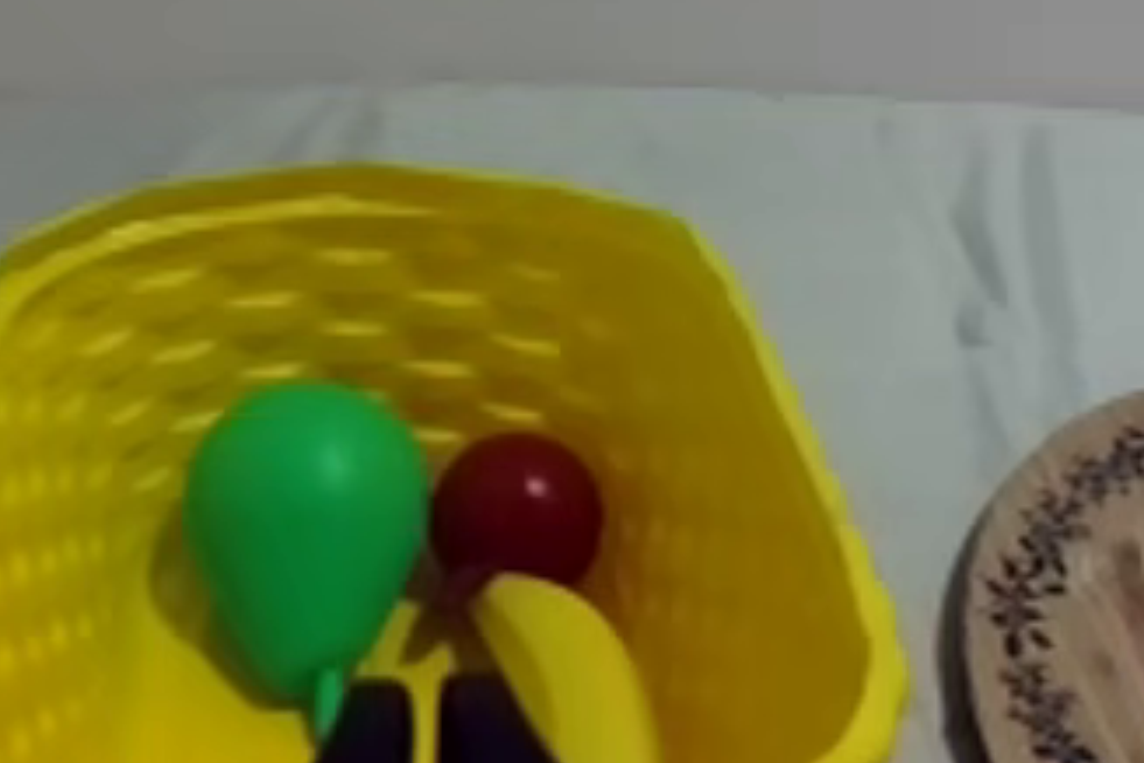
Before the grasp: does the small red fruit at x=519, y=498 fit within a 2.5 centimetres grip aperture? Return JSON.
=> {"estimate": false}
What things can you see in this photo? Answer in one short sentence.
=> There is a basket holding a toy pear, a round red fruit and a banana, with a round wooden board beside it on a pale surface and dark gripper tips at the bottom.
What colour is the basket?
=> Bright yellow
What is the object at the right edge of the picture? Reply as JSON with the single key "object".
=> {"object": "round wooden board with a dark pattern around its rim"}
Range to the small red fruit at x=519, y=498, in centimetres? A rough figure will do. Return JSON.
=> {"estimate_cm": 36}
